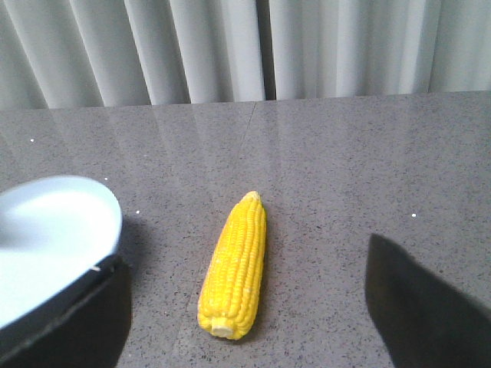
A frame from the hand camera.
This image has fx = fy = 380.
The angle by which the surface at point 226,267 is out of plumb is 87°.
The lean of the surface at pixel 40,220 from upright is 18°.
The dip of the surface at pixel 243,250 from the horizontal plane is 20°.
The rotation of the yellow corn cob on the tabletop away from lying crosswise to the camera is 77°.
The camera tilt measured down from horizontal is 35°.
